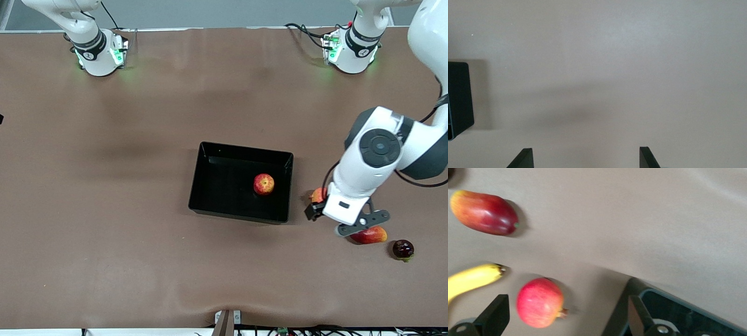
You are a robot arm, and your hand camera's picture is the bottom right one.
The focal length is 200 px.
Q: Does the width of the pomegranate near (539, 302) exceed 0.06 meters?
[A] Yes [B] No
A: A
